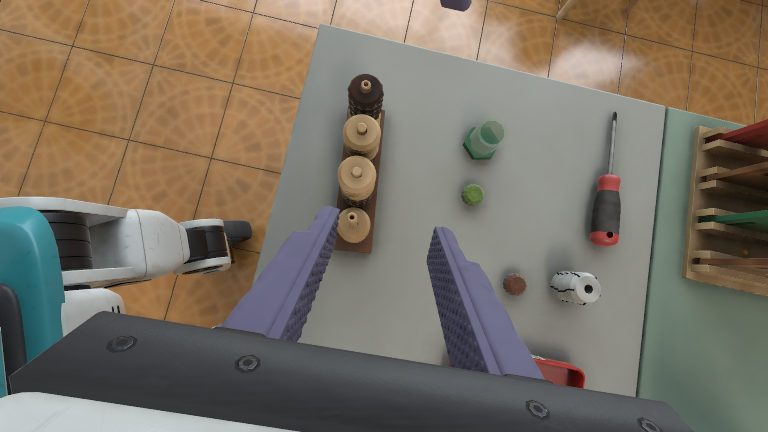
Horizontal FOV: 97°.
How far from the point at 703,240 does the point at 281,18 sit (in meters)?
1.459

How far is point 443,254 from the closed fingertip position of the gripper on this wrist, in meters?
0.049

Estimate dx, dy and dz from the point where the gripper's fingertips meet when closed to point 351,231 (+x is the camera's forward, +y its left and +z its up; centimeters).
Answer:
(19.1, 3.8, -0.6)

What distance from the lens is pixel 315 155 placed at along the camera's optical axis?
47.9 centimetres

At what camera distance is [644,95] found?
142.0 centimetres

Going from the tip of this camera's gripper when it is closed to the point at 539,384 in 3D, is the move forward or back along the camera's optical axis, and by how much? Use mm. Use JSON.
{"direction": "back", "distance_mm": 131}

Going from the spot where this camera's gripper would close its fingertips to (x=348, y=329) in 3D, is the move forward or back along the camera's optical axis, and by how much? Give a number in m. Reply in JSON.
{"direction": "forward", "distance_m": 0.245}

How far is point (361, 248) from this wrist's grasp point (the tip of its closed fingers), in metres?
0.248

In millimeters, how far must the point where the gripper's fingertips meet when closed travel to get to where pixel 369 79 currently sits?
221

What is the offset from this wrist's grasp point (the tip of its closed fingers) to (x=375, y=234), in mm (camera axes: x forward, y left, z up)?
(263, 12, -14)

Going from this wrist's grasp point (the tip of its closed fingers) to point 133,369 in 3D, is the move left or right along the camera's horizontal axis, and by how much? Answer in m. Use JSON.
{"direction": "left", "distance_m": 0.045}

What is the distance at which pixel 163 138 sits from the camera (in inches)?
49.68

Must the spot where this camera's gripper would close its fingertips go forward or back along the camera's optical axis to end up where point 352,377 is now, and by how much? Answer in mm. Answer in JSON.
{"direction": "back", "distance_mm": 139}

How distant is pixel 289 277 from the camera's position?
0.390 ft

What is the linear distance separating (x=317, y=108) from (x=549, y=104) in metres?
0.342

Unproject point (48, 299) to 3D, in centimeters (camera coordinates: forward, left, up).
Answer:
(37.0, 36.0, -9.0)

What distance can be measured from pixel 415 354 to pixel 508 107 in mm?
375

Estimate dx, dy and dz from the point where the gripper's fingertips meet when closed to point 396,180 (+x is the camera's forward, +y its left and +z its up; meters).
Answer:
(0.275, -0.017, 0.061)

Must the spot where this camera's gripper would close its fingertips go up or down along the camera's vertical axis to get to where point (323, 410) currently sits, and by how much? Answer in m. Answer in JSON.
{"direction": "down", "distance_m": 0.022}

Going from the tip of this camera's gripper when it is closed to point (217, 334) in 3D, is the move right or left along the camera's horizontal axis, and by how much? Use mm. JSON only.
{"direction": "left", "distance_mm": 35}
